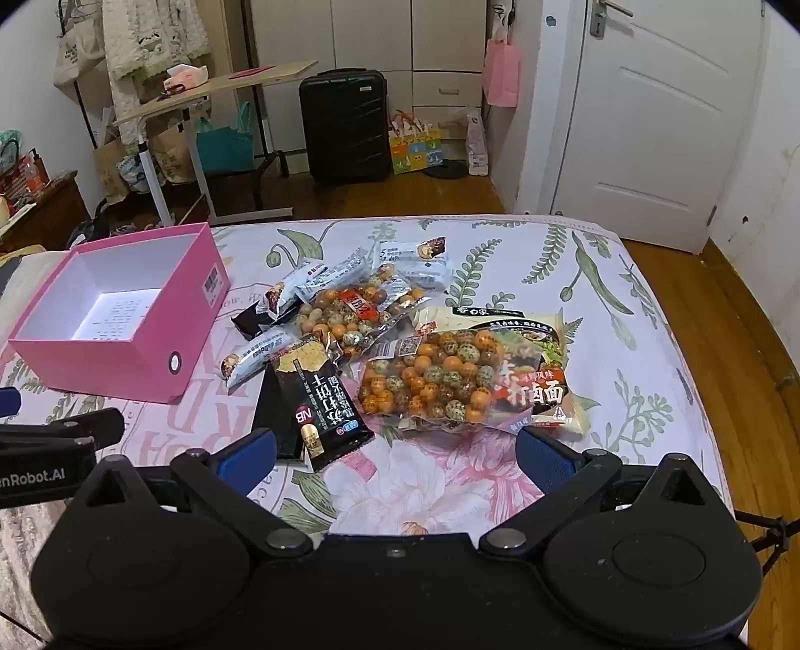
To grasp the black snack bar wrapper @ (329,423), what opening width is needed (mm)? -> Looks like 54 millimeters.
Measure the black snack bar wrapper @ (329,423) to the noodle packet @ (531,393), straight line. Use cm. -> The distance is about 17.7 centimeters.
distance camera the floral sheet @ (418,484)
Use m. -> Somewhere near 0.307 meters.
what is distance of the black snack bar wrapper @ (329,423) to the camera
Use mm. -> Close to 325 millimeters.
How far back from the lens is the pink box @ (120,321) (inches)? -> Around 18.1 inches.
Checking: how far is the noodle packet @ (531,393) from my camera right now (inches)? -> The depth is 11.7 inches.
